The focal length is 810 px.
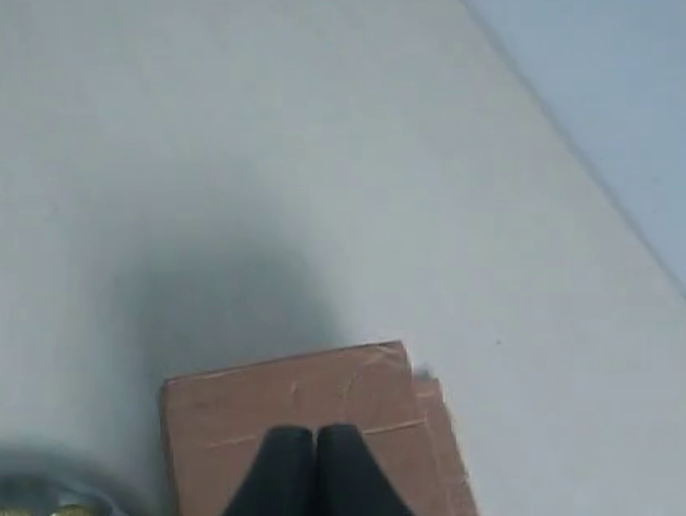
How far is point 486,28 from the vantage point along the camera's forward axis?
68.6 centimetres

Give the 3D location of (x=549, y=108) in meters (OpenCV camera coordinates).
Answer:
(0.163, -0.118, 0.654)

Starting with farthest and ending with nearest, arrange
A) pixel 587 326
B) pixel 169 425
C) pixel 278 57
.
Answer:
pixel 278 57 > pixel 587 326 > pixel 169 425

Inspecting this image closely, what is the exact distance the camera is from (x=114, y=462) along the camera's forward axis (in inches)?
19.29

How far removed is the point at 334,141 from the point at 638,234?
23.7 centimetres

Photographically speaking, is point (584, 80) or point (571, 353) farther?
point (584, 80)

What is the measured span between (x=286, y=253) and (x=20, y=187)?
191mm

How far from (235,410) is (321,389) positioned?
45 mm

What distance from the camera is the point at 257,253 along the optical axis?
56.8 centimetres

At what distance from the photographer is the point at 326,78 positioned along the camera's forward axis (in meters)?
0.645

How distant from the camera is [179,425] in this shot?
39.9 centimetres

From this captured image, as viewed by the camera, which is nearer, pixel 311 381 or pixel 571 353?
pixel 311 381

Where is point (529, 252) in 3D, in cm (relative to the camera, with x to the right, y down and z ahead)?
(13.6, -0.4, 60.2)

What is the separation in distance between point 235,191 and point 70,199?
116 mm

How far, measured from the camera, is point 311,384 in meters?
0.419

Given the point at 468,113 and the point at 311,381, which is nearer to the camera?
the point at 311,381

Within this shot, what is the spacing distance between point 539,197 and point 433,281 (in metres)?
0.115

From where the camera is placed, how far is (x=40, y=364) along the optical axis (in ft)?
1.671

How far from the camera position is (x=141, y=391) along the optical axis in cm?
51.2

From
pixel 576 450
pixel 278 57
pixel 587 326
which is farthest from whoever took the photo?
pixel 278 57

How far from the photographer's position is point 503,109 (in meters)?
0.658

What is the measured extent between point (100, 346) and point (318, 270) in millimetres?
155

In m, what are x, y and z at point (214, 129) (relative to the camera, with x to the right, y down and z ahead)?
(-0.097, -0.096, 0.608)
